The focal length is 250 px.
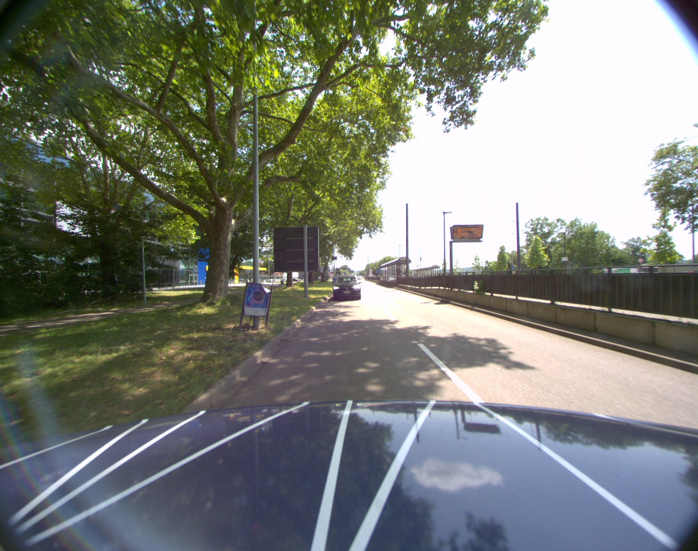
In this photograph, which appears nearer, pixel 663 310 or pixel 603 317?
pixel 663 310

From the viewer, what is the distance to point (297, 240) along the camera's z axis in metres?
17.2

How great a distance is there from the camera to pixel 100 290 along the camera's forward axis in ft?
56.3

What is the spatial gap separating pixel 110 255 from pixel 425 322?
21.4 metres

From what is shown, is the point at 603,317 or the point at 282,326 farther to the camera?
the point at 282,326

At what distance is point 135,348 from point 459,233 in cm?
1388

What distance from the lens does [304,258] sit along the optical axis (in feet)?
55.4

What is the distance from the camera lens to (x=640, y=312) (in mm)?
4544

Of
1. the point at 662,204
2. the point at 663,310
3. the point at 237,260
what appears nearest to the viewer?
the point at 663,310

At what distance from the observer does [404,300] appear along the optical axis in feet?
50.1

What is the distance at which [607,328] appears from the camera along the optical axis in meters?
4.96

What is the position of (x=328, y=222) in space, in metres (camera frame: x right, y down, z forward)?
(-2.89, -7.56, 33.24)

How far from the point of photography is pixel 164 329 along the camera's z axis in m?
6.83

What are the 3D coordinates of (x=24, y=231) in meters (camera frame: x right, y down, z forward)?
(-17.75, -2.55, 13.35)

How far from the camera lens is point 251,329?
651cm

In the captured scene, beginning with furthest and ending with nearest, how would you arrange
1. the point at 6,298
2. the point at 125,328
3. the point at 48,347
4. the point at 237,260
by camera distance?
the point at 237,260 > the point at 6,298 > the point at 125,328 > the point at 48,347

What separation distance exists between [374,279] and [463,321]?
48.0m

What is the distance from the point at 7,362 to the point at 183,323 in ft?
11.1

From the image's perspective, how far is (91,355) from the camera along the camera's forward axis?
463 cm

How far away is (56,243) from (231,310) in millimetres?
14384

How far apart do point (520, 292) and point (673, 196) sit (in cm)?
2596

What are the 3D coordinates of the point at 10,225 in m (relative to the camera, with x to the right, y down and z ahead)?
(-17.10, -2.67, 12.32)

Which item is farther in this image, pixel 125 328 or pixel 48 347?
pixel 125 328
